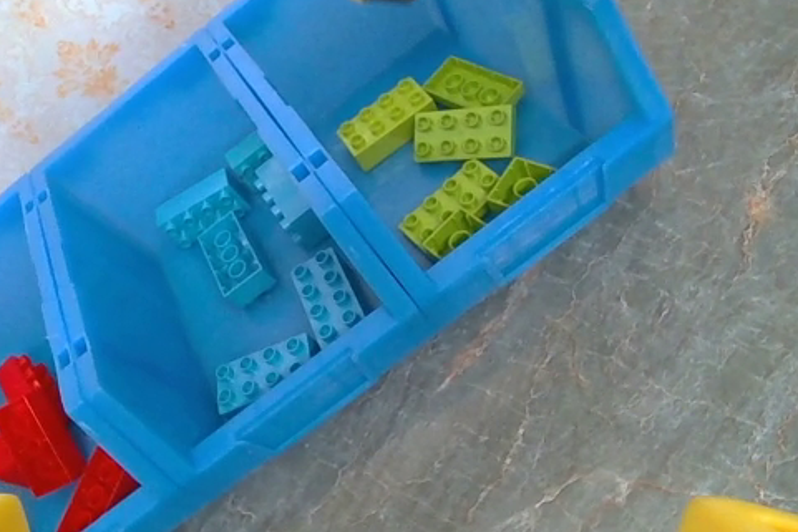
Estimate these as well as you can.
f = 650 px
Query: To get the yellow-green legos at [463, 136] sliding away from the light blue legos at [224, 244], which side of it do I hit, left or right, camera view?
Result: left
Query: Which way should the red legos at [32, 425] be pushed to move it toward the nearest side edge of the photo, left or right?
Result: left
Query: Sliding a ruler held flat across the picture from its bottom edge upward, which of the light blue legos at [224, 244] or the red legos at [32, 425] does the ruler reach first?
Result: the red legos
